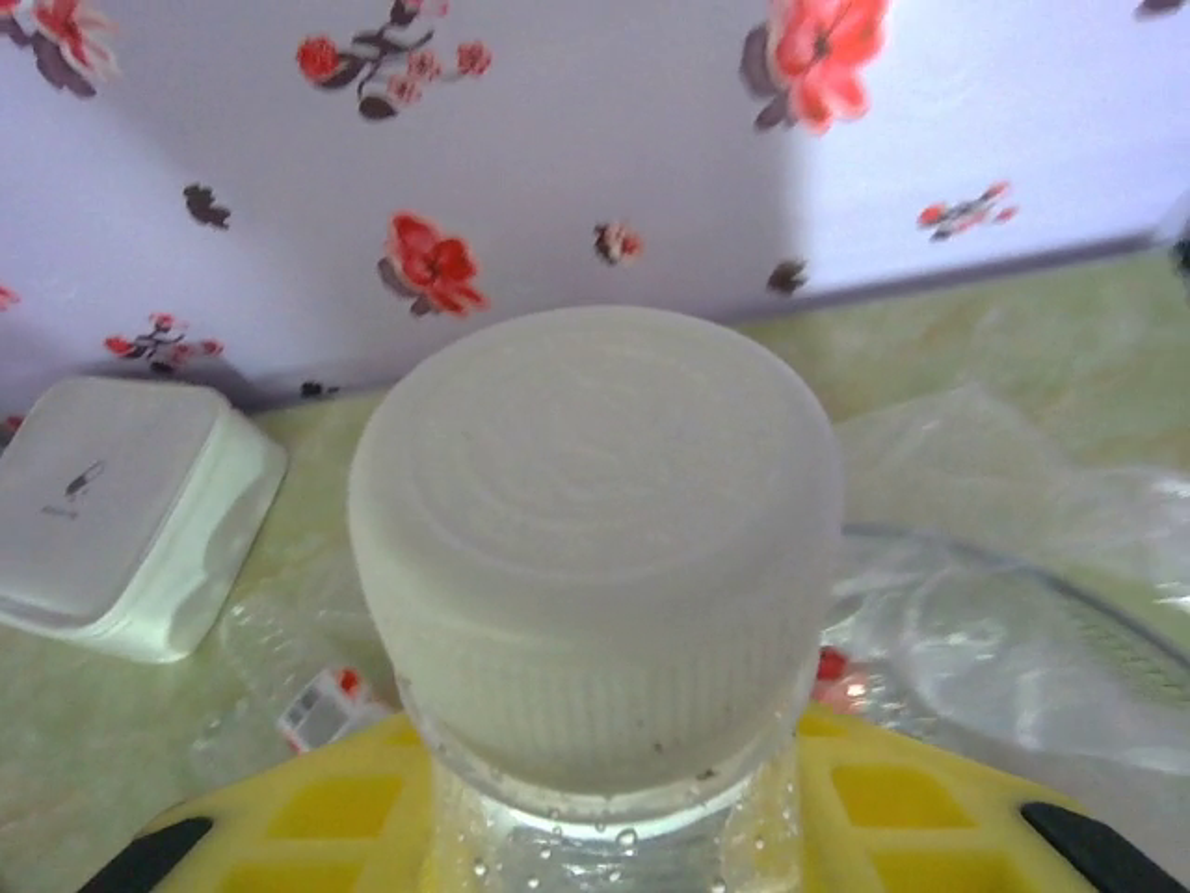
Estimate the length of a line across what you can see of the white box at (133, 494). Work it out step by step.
True size: about 23.6 cm
Edge pixels: (93, 648), (163, 384)
Size in pixels = sqrt((163 - 93)^2 + (648 - 384)^2) = 273 px
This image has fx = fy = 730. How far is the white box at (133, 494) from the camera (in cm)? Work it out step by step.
Distance from the camera = focal length * true size / size in pixels = 730 * 23.6 / 273 = 63.1 cm
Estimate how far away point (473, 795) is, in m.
0.071
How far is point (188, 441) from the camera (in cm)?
61.6
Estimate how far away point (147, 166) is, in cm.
52.2
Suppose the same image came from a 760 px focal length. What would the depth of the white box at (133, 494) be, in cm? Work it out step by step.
Distance from the camera = focal length * true size / size in pixels = 760 * 23.6 / 273 = 65.7 cm
